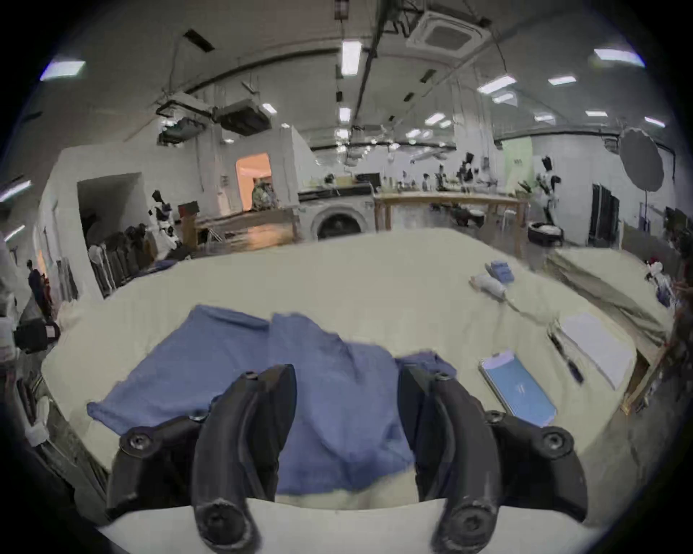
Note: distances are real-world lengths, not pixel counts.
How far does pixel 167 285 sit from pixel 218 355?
686mm

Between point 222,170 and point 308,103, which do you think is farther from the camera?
point 308,103

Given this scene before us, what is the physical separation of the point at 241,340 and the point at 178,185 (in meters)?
6.359

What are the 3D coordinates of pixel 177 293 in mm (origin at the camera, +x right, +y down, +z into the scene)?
(-664, 64, 628)

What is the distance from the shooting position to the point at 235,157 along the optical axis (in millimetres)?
5255

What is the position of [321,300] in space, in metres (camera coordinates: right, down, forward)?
(-0.062, 0.059, 0.514)

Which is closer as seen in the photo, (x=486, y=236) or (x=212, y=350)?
(x=212, y=350)

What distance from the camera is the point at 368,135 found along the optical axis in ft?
22.786

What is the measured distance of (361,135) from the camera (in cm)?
695.7

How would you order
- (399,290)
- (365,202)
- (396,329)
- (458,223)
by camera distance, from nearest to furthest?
(396,329) < (399,290) < (365,202) < (458,223)

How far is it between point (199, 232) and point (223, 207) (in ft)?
4.576

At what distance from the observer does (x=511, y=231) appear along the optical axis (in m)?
3.254

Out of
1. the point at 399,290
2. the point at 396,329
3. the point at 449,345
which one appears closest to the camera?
the point at 449,345

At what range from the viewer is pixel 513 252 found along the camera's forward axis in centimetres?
224.1

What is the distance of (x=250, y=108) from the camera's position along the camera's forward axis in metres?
3.587

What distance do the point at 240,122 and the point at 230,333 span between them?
6.160m

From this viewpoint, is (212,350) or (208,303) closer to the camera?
(212,350)

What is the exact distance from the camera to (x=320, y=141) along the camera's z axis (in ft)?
23.003

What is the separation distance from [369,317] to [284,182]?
21.190ft

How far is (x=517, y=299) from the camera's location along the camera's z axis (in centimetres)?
40.2

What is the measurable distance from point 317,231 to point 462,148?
20.719ft

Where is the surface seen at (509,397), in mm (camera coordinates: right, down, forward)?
(228, 169, 194)

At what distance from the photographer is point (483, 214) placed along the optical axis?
3.600m
